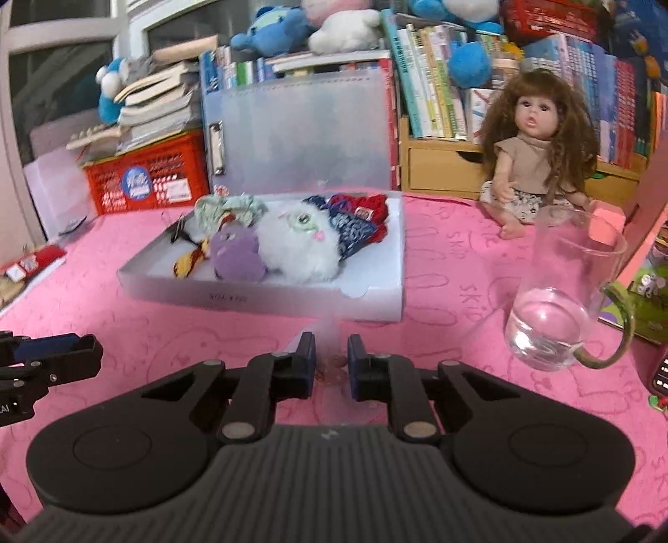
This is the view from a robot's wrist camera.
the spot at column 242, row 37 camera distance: 46cm
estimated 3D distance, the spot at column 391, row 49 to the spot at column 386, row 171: 22cm
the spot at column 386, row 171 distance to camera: 48cm
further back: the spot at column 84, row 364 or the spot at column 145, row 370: The spot at column 145, row 370
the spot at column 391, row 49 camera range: 43cm
